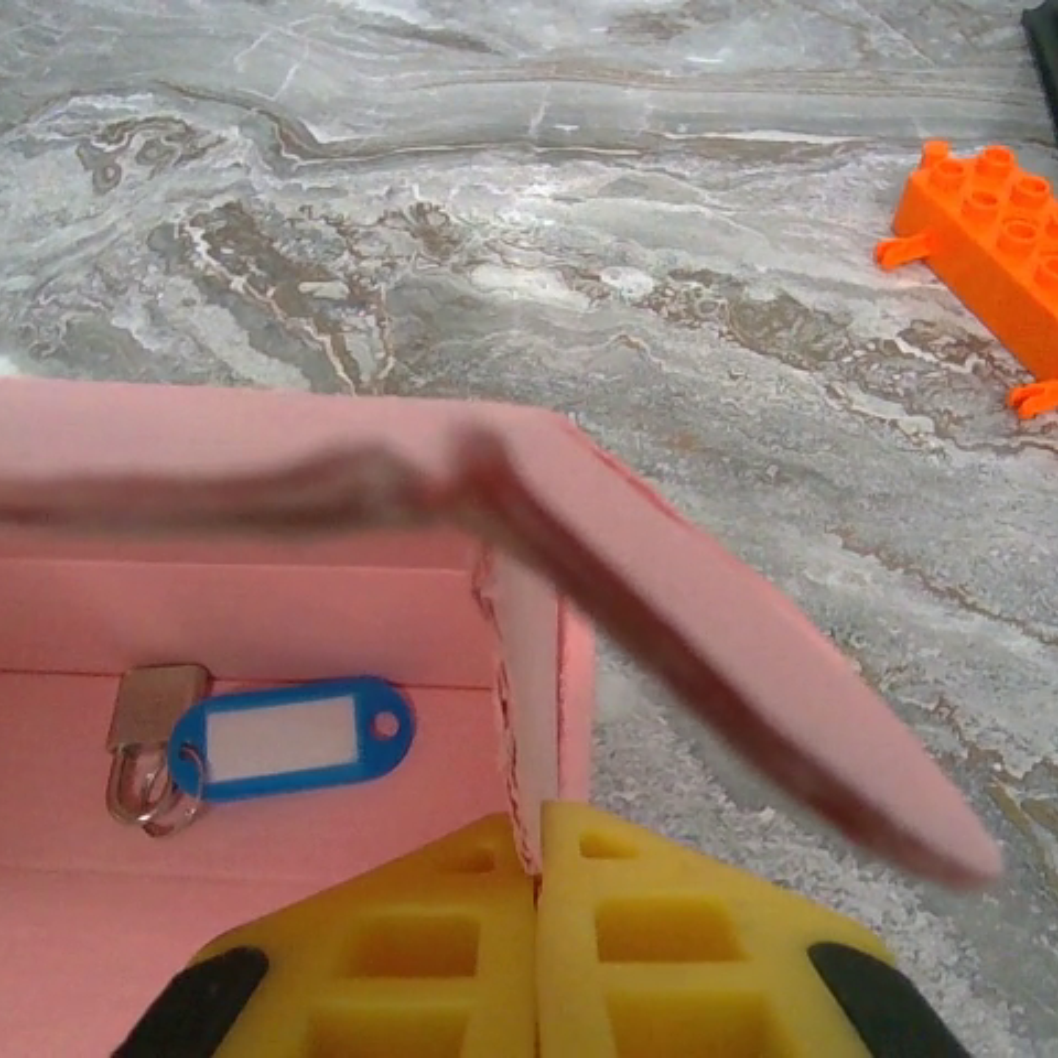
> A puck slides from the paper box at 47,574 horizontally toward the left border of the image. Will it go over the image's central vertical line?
no
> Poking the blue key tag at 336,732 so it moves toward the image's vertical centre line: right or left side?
left
